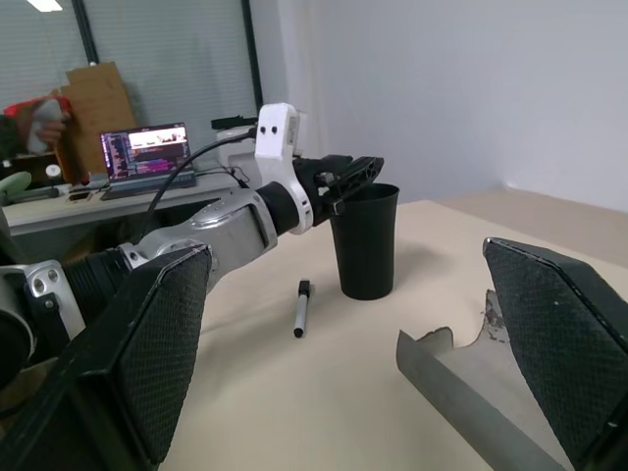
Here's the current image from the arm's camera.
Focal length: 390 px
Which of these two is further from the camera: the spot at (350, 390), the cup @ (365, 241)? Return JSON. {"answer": "cup @ (365, 241)"}
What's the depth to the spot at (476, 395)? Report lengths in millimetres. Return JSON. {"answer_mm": 242}
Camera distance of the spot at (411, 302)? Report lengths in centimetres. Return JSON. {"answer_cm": 40.7}
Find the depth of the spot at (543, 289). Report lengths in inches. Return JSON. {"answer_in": 3.0}
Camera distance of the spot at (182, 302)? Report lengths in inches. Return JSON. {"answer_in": 3.2}
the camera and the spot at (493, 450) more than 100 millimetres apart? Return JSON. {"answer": true}
